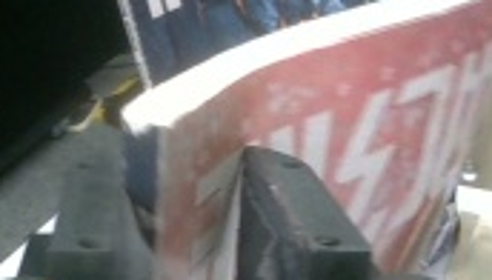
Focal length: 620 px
(1) Find the distance between the surface at [210, 181] and the camera. Report lengths in feet. Leave out the unit.
Solution: 0.3
(2) Which of the two, the surface at [301, 212] or the surface at [52, 18], is further from the camera?
Solution: surface at [52, 18]
(3) Depth-wise, the surface at [181, 67] or the surface at [90, 35]: which comes first?
Solution: surface at [181, 67]
(4) From this vantage point, how far off is the surface at [1, 175] in feet? Leave out the unit.
Solution: 5.0
